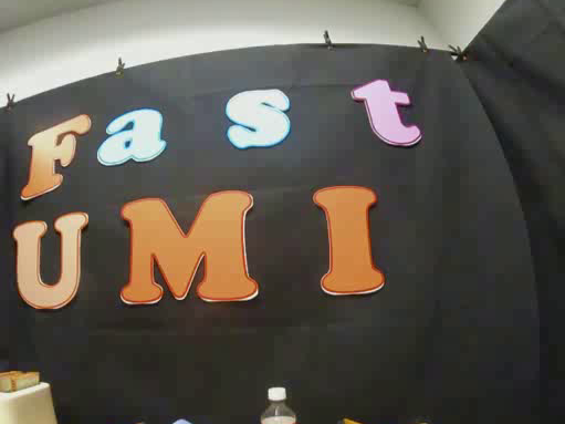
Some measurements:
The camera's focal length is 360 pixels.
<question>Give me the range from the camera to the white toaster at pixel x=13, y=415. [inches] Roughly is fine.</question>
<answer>16</answer>
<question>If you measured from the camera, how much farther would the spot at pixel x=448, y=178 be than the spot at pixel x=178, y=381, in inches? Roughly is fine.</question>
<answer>8</answer>
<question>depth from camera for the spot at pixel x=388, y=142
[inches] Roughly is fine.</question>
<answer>38</answer>
